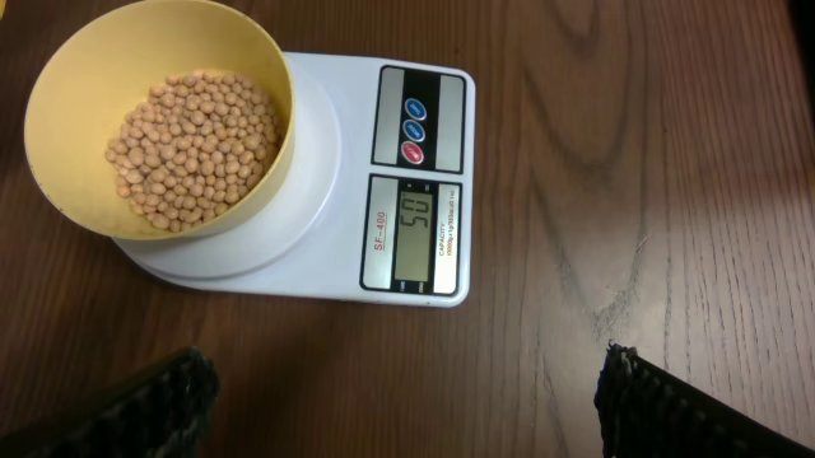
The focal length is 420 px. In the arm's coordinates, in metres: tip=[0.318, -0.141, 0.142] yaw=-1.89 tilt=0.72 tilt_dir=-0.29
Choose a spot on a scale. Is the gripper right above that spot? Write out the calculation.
Scale: pixel (320, 167)
Going straight down, the gripper lands at: (414, 353)
Gap right in the picture ≈ -0.053 m
Gap up in the picture ≈ 0.100 m
Picture right, in the arm's axes = (cos(yaw), sin(yaw)) = (cos(-1.89), sin(-1.89)) = (-0.314, -0.949)
Picture up, in the arm's axes = (-sin(yaw), cos(yaw)) = (0.949, -0.314)
Move = gap right × picture right + gap up × picture up = -0.053 × (-0.314, -0.949) + 0.100 × (0.949, -0.314) = (0.112, 0.019) m
Target = tip + move = (0.318, -0.141) + (0.112, 0.019) = (0.430, -0.122) m
Distance to move = √(0.112² + 0.019²) = 0.114 m
Lined up (within 0.02 m)? 0.114 ≥ 0.02, so no
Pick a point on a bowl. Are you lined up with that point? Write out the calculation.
Bowl: pixel (103, 64)
Going straight down, the gripper lands at: (414, 353)
Gap right in the picture ≈ -0.156 m
Gap up in the picture ≈ 0.139 m
Picture right, in the arm's axes = (cos(yaw), sin(yaw)) = (cos(-1.89), sin(-1.89)) = (-0.314, -0.949)
Picture up, in the arm's axes = (-sin(yaw), cos(yaw)) = (0.949, -0.314)
Move = gap right × picture right + gap up × picture up = -0.156 × (-0.314, -0.949) + 0.139 × (0.949, -0.314) = (0.181, 0.104) m
Target = tip + move = (0.318, -0.141) + (0.181, 0.104) = (0.499, -0.037) m
Distance to move = √(0.181² + 0.104²) = 0.209 m
Lined up (within 0.02 m)? 0.209 ≥ 0.02, so no
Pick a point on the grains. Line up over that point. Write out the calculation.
Grains: pixel (192, 146)
Going straight down, the gripper lands at: (414, 353)
Gap right in the picture ≈ -0.117 m
Gap up in the picture ≈ 0.105 m
Picture right, in the arm's axes = (cos(yaw), sin(yaw)) = (cos(-1.89), sin(-1.89)) = (-0.314, -0.949)
Picture up, in the arm's axes = (-sin(yaw), cos(yaw)) = (0.949, -0.314)
Move = gap right × picture right + gap up × picture up = -0.117 × (-0.314, -0.949) + 0.105 × (0.949, -0.314) = (0.136, 0.078) m
Target = tip + move = (0.318, -0.141) + (0.136, 0.078) = (0.454, -0.063) m
Distance to move = √(0.136² + 0.078²) = 0.157 m
Already lined up (within 0.02 m)? 0.157 ≥ 0.02, so no
